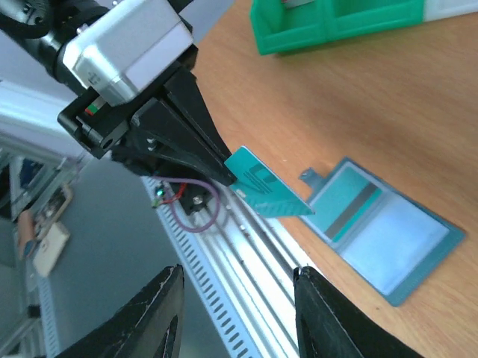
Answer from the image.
<question>I want to know how far the thin credit card at 258,186 is from the camera. Use centimeters.</question>
<answer>Close to 18.2 centimeters.</answer>
<question>I need to line up with the thin credit card at 258,186. How far sideways, in centimeters?</question>
<answer>Close to 1.2 centimeters to the right.</answer>
